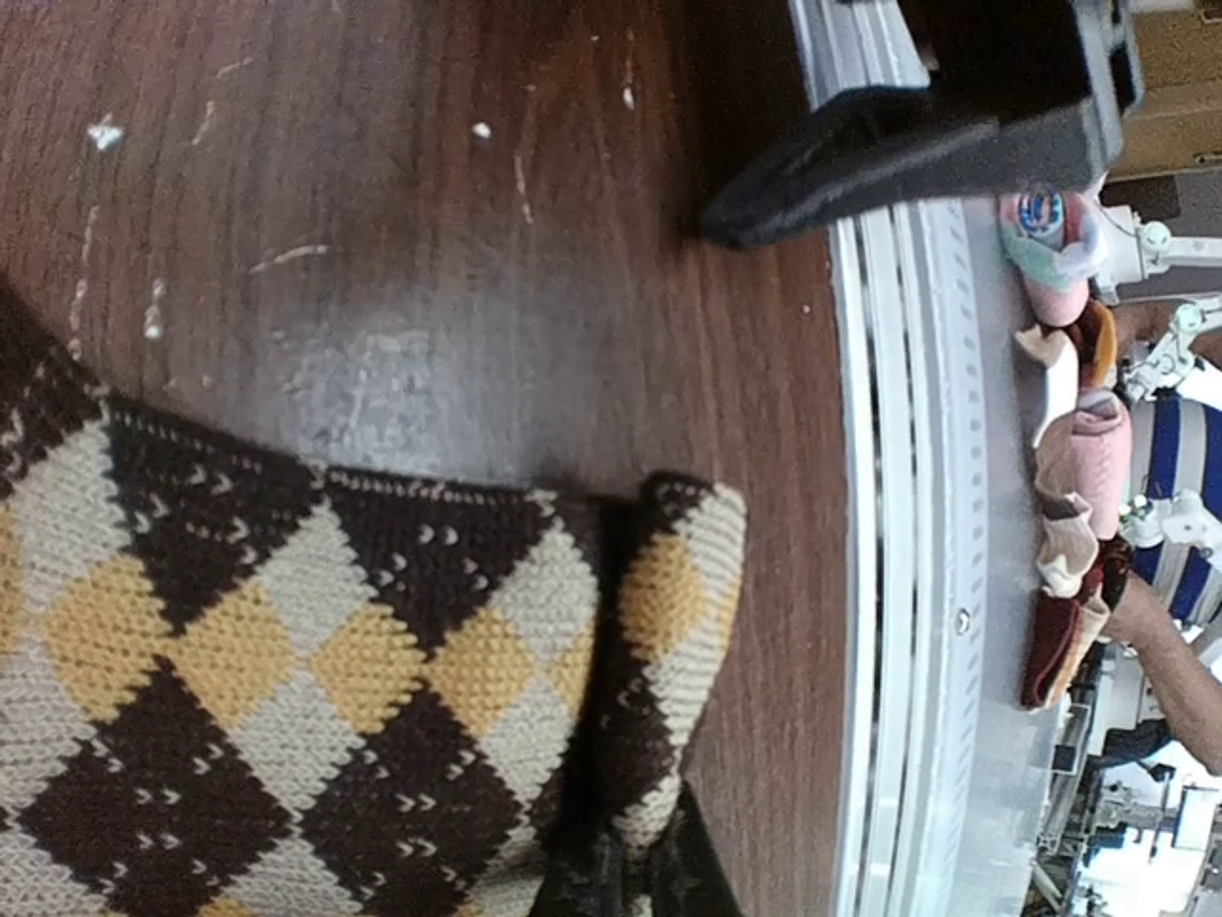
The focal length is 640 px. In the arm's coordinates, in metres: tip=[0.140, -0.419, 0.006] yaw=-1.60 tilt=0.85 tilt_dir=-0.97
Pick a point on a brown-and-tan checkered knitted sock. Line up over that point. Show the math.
Brown-and-tan checkered knitted sock: pixel (302, 688)
Spot straight below the gripper: (605, 796)
Offset right in the picture ≈ -0.051 m
Offset up in the picture ≈ 0.030 m
Picture right, in the arm's axes = (cos(yaw), sin(yaw)) = (cos(-1.60), sin(-1.60)) = (-0.029, -1.000)
Picture up, in the arm's axes = (-sin(yaw), cos(yaw)) = (1.000, -0.029)
Move = offset right × picture right + offset up × picture up = -0.051 × (-0.029, -1.000) + 0.030 × (1.000, -0.029) = (0.031, 0.050) m
New position = tip + move = (0.140, -0.419) + (0.031, 0.050) = (0.171, -0.369) m
Distance to move = √(0.031² + 0.050²) = 0.059 m
Lined up before moving (within 0.02 m)? 0.059 ≥ 0.02, so no
